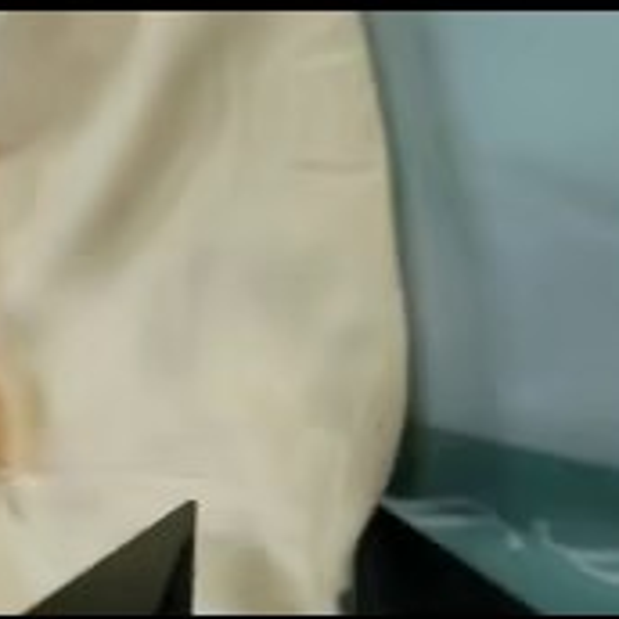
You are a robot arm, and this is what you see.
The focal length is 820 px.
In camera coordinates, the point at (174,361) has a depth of 20 centimetres.
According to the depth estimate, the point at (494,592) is 14 centimetres from the camera.
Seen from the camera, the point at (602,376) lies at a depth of 13 centimetres.
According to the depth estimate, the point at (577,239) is 12 centimetres from the camera.
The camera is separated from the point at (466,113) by 13 centimetres.
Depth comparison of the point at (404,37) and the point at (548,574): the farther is the point at (548,574).
